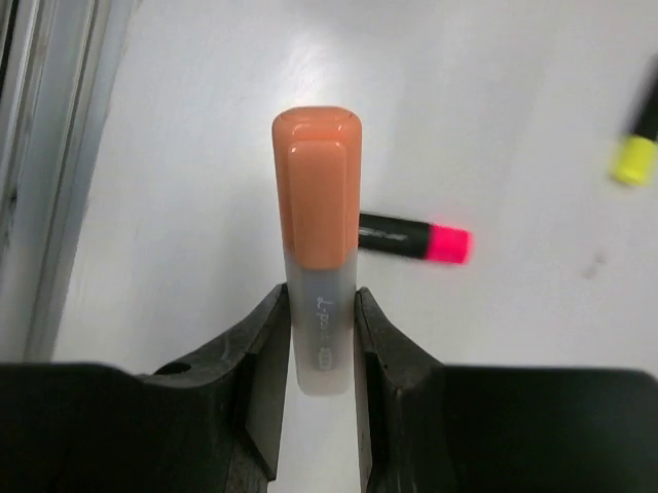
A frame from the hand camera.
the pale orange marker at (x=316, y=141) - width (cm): 2.2
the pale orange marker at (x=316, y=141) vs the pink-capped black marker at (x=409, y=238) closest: pale orange marker
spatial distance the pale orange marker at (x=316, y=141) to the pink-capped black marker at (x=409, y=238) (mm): 199
